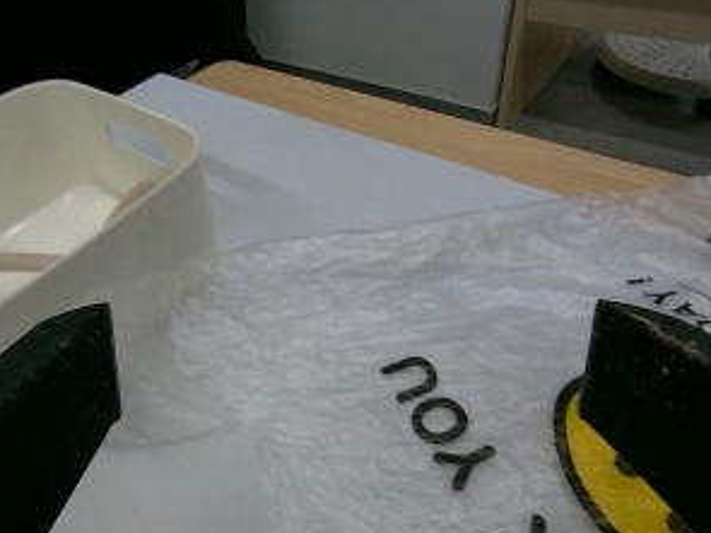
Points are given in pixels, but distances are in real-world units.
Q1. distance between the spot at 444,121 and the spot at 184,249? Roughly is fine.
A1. 31cm

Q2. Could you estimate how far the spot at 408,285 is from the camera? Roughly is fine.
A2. 34cm

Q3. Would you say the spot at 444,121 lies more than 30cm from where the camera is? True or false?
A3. true

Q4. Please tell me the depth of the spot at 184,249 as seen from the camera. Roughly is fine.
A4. 31cm

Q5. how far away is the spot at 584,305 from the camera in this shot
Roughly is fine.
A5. 32cm

